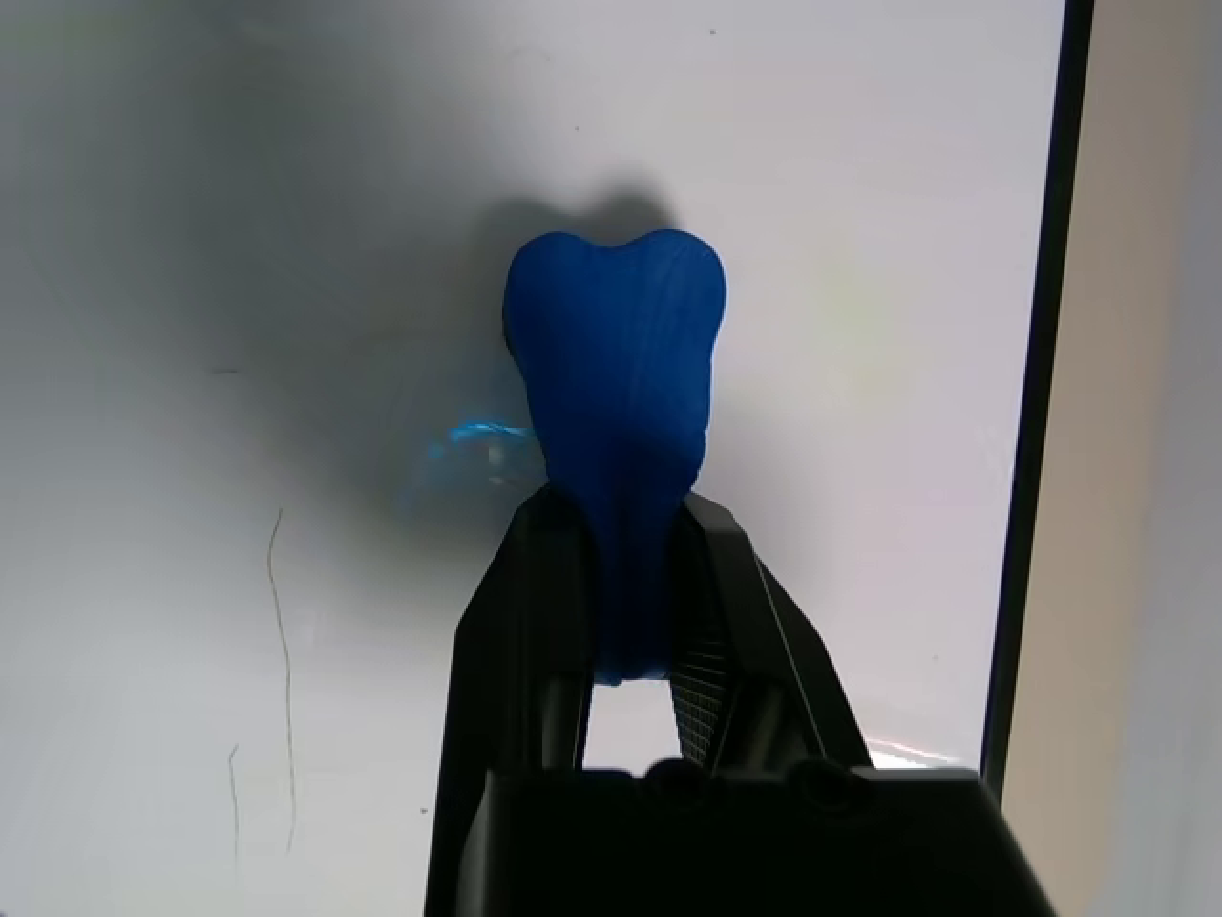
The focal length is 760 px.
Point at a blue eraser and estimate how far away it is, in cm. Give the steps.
Position in the image: (608, 325)
Opposite edges: (614, 247), (614, 682)
Apparent span = 682 - 247 = 435 px
Actual span: about 6.9 cm
Distance = focal length * actual span / apparent span = 760 * 6.9 / 435 = 12.1 cm
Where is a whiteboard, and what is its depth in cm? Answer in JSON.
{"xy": [270, 201], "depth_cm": 12.6}
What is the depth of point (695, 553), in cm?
10.5
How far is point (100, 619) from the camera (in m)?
0.13
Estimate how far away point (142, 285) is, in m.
0.12
